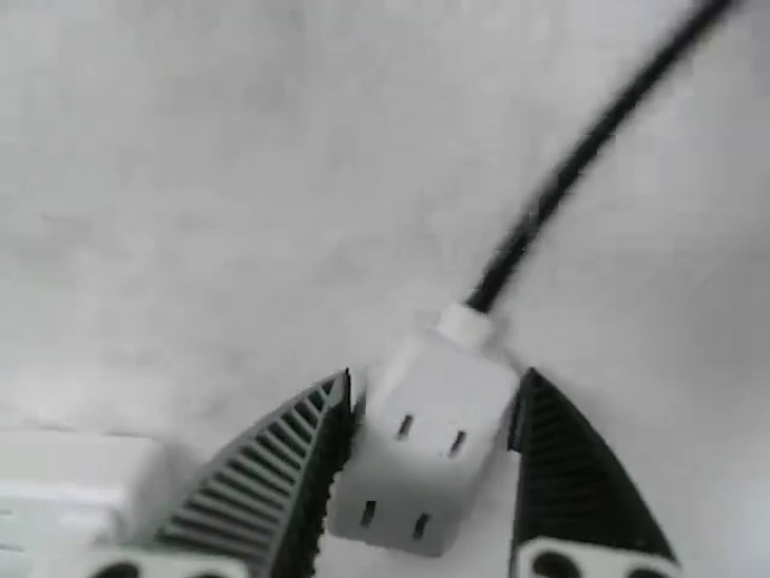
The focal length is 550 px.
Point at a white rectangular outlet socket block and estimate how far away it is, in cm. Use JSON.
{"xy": [404, 490], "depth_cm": 11.8}
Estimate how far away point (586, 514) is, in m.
0.085
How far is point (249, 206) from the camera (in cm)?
11.0
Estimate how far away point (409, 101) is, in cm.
10.1
